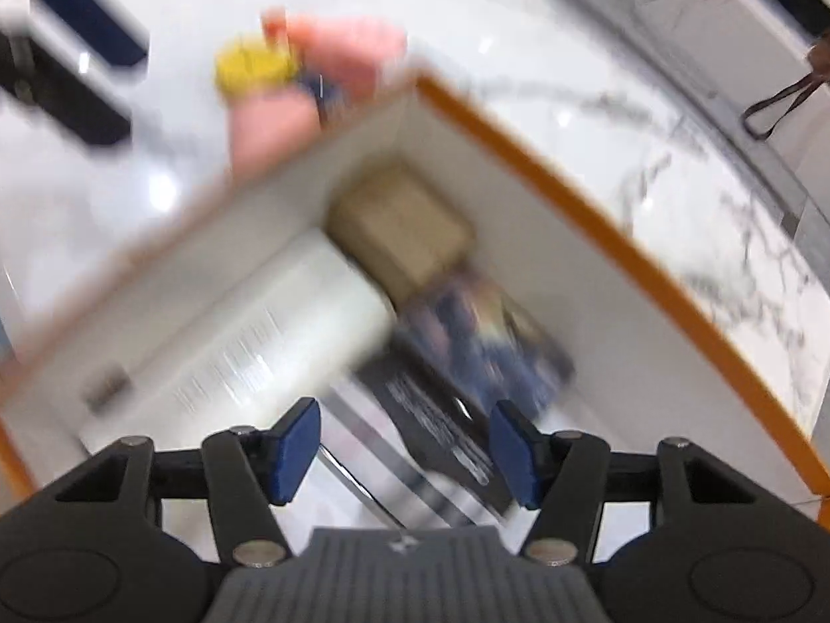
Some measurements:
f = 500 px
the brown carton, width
Something like 6.0 cm.
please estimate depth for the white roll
I'd say 21.8 cm.
